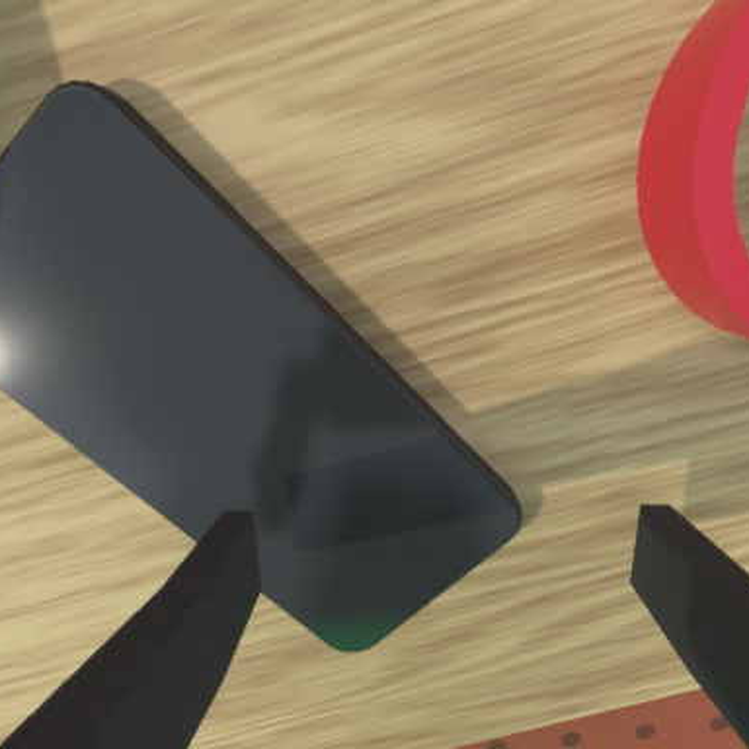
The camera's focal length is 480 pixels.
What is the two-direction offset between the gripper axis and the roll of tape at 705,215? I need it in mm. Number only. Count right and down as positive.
[50, -81]
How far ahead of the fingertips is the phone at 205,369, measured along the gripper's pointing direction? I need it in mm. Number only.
11
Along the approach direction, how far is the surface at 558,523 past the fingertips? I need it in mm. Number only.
21
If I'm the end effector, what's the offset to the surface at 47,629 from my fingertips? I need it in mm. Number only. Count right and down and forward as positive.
[-125, 43, 22]
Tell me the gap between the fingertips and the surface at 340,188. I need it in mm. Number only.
94
